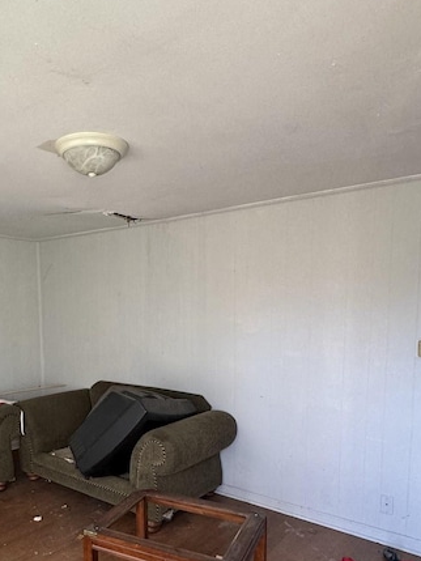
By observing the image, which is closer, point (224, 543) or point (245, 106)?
point (245, 106)

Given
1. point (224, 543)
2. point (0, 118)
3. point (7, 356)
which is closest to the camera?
point (0, 118)

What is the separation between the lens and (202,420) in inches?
121

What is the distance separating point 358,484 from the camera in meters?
2.91

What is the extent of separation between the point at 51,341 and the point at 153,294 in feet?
4.88

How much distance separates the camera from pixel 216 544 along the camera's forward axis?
264cm

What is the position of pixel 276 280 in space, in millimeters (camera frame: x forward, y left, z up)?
(3297, -432, -32)

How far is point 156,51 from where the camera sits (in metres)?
1.41

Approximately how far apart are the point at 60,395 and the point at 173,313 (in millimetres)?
1202

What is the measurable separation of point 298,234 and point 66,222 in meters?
1.86

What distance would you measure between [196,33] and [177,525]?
2.74 meters

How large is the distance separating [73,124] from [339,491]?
2670 millimetres

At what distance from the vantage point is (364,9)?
4.28 feet

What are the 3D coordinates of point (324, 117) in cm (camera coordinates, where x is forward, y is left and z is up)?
(194, -41, 60)

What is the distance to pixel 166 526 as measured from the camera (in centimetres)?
281

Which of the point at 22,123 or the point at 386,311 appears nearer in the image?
the point at 22,123

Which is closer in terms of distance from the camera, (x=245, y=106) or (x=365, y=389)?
(x=245, y=106)

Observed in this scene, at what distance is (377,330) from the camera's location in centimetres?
293

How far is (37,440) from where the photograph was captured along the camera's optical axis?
330 centimetres

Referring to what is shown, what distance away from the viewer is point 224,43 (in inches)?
54.9

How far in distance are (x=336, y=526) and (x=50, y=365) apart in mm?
3111

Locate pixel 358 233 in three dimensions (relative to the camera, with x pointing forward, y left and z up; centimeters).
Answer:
(303, -88, 25)

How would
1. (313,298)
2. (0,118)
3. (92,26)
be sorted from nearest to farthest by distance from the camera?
1. (92,26)
2. (0,118)
3. (313,298)
